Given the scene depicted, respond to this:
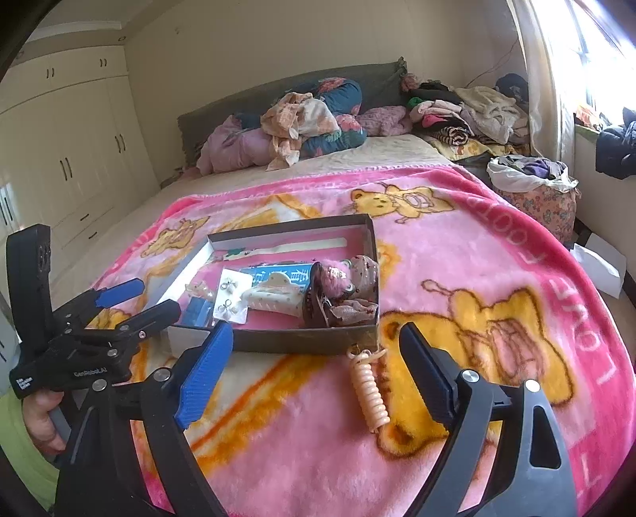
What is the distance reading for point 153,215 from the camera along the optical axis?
979 millimetres

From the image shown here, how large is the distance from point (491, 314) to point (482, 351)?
0.185 ft

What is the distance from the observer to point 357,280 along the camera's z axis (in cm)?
23.9

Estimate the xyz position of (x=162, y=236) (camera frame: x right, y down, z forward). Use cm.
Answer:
(-44.4, -7.1, 60.6)

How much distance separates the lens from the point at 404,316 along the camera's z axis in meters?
0.236

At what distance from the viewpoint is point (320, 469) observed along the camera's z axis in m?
0.133

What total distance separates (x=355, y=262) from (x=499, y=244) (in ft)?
0.773

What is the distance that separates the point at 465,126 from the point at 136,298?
1.727 meters

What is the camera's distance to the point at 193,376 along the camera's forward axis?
7.3cm

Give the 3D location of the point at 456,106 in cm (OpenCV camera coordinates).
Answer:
(89.4, -98.7, 113.3)

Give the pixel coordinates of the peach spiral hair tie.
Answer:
(370, 390)

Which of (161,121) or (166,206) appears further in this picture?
(161,121)

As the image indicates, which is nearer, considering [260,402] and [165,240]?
[260,402]

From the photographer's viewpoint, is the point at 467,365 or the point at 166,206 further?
the point at 166,206

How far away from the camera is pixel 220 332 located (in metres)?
0.105

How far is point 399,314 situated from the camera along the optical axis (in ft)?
0.789

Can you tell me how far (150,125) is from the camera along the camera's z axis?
2.047 meters

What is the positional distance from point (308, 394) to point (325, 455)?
5.7 centimetres
